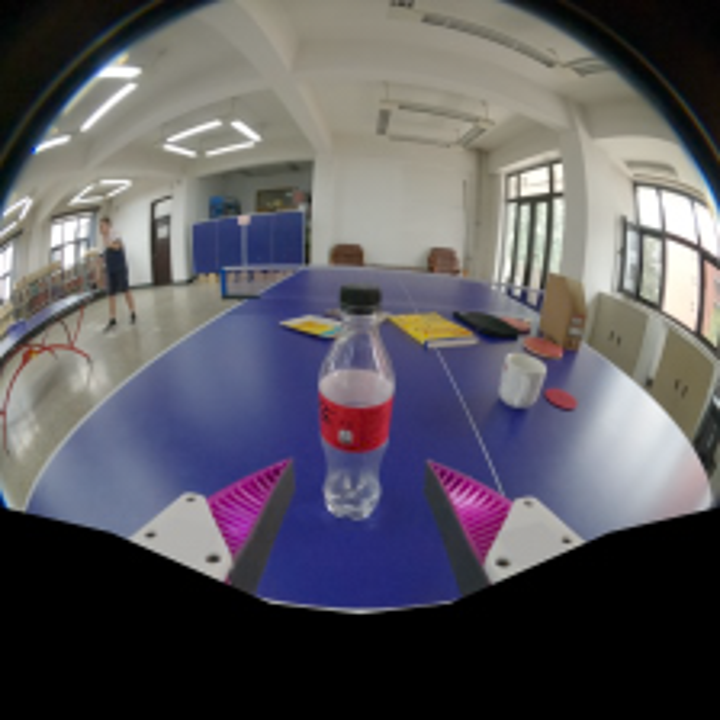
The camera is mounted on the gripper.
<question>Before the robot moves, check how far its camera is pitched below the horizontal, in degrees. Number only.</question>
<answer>24</answer>
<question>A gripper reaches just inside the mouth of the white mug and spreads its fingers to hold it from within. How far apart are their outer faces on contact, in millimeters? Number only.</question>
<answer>81</answer>
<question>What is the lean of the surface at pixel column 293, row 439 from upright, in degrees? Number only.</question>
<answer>90</answer>
